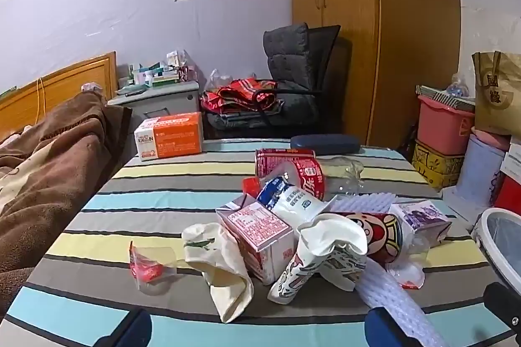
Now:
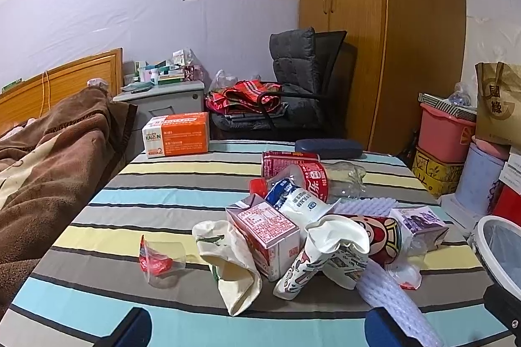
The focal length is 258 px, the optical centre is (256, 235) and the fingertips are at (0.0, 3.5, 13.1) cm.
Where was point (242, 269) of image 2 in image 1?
[231, 275]
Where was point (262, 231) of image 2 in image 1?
[253, 233]
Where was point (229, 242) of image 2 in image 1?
[219, 246]
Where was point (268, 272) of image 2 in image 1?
[262, 275]
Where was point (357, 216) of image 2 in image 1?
[355, 214]
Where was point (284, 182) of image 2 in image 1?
[276, 181]
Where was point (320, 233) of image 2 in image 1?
[314, 234]
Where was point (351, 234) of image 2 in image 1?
[347, 233]
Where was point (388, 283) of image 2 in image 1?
[388, 284]
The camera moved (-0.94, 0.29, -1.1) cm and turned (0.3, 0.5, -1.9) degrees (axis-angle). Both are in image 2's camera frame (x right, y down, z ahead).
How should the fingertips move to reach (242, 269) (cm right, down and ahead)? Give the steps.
In image 1: (231, 275)
Lens distortion: small
Without the rotation = (231, 275) rotated by (-0.3, -0.5, 1.9) degrees = (227, 276)
Shift in x = 227 - 242 = -15 px
Pixels from centre = 227 - 256 = -29 px
Depth = (focal length * move right - pixels from centre * move ahead) / shift = (258 * (-0.94) - (-29) * (-1.1)) / (-15) = (-242.52 - 31.9) / (-15) = -274.42 / (-15) = 18.3 cm
Right of the camera = (x - centre x) * depth / focal length = (242 - 256) * 18.3 / 258 = -1.0 cm
Down from the camera = (y - centre y) * depth / focal length = (269 - 235) * 18.3 / 258 = 2.4 cm
From the fingertips = (right, down, depth) - fingertips = (-1.0, 2.4, 18.3) - (0.0, 3.5, 13.1) = (-1.0, -1.1, 5.2) cm
Would the fingertips close on that exact spot? no
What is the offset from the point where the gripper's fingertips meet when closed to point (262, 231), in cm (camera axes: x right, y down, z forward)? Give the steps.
In image 1: (253, 233)
Lens distortion: small
Without the rotation = (253, 233) rotated by (-0.3, -0.5, 1.9) degrees = (251, 234)
Shift in x = 251 - 262 = -11 px
Pixels from centre = 251 - 256 = -5 px
Depth = (focal length * move right - pixels from centre * move ahead) / shift = (258 * (-0.94) - (-5) * (-1.1)) / (-11) = (-242.52 - 5.5) / (-11) = -248.02 / (-11) = 22.5 cm
Right of the camera = (x - centre x) * depth / focal length = (262 - 256) * 22.5 / 258 = 0.5 cm
Down from the camera = (y - centre y) * depth / focal length = (231 - 235) * 22.5 / 258 = -0.3 cm
From the fingertips = (right, down, depth) - fingertips = (0.5, -0.3, 22.5) - (0.0, 3.5, 13.1) = (0.5, -3.8, 9.4) cm
Would the fingertips close on that exact spot? no
